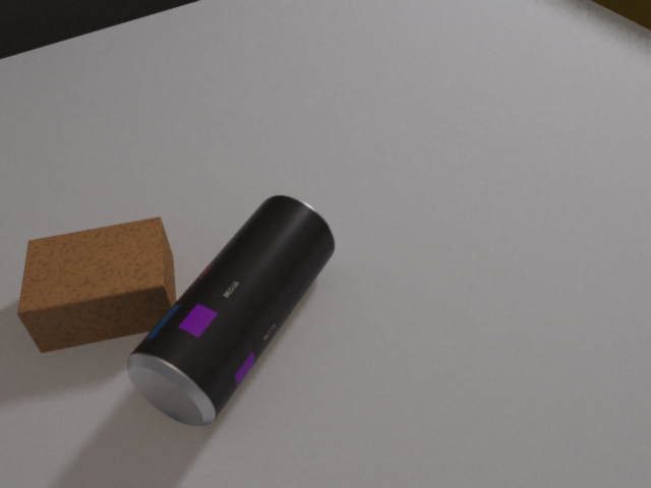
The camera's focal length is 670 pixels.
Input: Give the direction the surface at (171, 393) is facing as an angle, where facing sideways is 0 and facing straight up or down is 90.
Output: 0 degrees
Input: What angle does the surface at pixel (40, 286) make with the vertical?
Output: 90 degrees
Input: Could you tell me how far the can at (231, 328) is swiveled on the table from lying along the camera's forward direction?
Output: 32 degrees
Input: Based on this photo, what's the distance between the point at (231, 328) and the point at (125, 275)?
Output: 0.082 metres
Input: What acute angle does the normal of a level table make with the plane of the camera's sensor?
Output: 45 degrees
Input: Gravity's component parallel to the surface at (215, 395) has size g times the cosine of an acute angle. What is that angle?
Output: 13 degrees
